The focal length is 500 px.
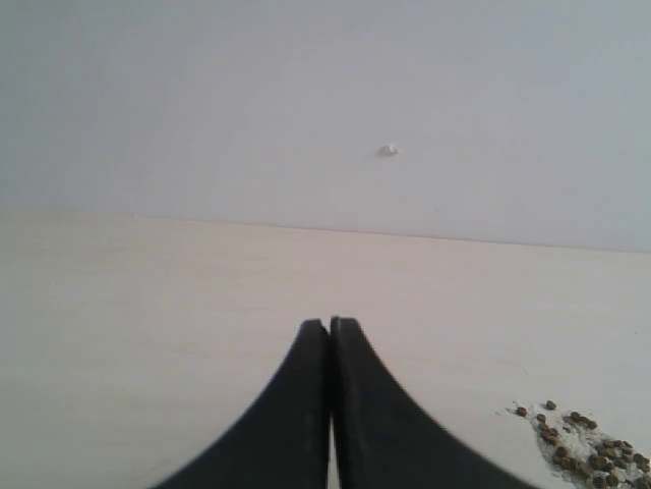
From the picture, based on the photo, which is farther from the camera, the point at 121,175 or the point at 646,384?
the point at 121,175

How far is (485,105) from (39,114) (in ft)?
1.82

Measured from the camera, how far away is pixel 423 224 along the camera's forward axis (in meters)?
0.70

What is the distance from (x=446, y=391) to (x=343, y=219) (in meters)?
0.32

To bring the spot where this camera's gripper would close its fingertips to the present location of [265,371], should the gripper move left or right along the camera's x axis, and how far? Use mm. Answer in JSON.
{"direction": "left", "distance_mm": 49}

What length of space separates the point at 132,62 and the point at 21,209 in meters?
0.25

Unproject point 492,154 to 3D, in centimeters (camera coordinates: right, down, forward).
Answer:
(22.3, -8.9, 66.3)

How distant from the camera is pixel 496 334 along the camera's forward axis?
19.66 inches

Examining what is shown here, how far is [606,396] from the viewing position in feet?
1.40

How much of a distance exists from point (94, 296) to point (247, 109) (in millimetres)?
283

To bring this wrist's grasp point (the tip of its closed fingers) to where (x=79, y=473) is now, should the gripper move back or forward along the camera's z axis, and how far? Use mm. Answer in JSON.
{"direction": "forward", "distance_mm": 194}

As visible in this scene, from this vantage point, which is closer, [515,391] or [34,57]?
[515,391]

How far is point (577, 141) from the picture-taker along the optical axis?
2.161ft

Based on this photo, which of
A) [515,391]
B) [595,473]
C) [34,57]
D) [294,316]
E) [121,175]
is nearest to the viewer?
[595,473]

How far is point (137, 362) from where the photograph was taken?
413mm

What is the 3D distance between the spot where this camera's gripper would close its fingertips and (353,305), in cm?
40.8

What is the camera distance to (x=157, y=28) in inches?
23.01

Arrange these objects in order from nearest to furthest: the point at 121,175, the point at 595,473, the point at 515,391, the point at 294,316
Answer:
the point at 595,473
the point at 515,391
the point at 294,316
the point at 121,175

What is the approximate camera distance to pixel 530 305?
1.833 ft

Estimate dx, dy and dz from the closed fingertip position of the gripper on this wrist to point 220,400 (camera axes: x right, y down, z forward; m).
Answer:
(-0.080, 0.103, 0.262)

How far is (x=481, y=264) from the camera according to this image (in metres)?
0.64

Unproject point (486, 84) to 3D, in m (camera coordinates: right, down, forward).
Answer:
(0.202, -0.171, 0.624)

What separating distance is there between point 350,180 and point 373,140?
6.3 cm

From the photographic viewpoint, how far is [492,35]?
0.60 meters

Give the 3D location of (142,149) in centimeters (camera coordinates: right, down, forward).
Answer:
(-23.2, -9.3, 64.5)

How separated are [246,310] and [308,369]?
41.7 centimetres

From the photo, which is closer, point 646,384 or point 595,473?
point 595,473
